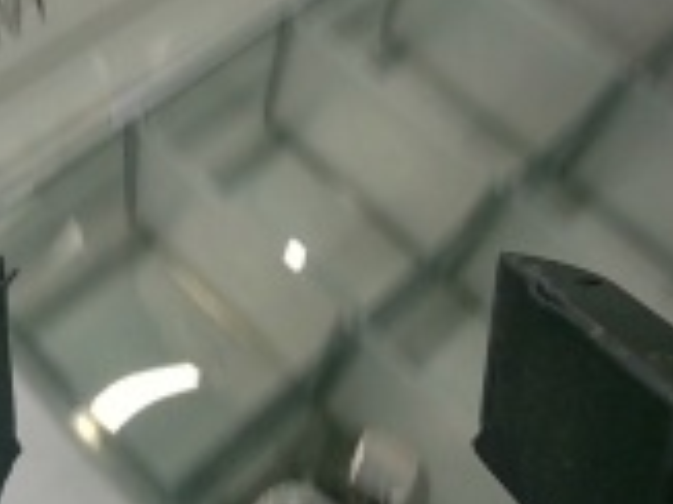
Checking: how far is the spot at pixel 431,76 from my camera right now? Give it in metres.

roughly 0.260 m

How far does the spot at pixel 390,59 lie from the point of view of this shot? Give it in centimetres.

roughly 26.0 cm

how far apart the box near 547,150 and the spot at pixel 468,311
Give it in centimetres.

roughly 4.4 cm

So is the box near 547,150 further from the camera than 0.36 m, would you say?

no

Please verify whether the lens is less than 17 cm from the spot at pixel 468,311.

no

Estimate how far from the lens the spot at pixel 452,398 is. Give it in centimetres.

roughly 21.3 cm

